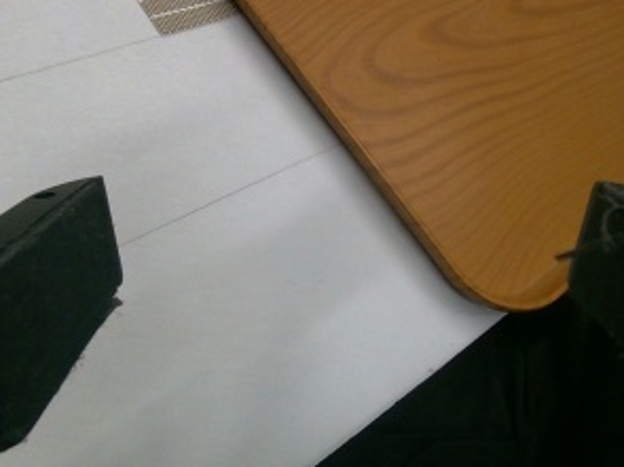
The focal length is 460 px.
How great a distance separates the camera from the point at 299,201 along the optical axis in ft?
0.66

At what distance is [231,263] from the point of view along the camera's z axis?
183 mm

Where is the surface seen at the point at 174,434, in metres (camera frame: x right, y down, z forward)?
(-0.046, 0.067, 0.153)

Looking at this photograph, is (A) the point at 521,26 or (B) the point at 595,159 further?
(A) the point at 521,26

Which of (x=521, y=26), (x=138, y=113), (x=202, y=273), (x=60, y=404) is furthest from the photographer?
(x=521, y=26)

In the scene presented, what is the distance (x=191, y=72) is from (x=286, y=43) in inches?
2.02

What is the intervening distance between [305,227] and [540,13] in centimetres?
22.5

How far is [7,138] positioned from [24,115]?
0.042 feet

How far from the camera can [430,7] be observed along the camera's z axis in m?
0.27

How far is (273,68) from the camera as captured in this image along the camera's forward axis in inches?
9.14

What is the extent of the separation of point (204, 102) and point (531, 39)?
20.5 centimetres

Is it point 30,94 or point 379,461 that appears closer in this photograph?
point 379,461

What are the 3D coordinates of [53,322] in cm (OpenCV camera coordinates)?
(-3.9, 1.4, 6.9)

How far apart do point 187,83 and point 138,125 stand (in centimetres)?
3.3

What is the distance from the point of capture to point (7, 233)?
65 millimetres

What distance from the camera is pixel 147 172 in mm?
192

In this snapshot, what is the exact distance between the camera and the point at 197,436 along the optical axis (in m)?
0.15

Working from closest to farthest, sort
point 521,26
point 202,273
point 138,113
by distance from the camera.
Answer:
1. point 202,273
2. point 138,113
3. point 521,26

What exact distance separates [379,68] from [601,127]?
0.14m

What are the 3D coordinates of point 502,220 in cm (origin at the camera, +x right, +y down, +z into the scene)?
(9.1, -0.6, 21.8)

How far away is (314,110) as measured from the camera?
8.92 inches

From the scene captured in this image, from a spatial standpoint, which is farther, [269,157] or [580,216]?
[580,216]

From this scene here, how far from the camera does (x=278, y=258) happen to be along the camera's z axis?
0.618 feet
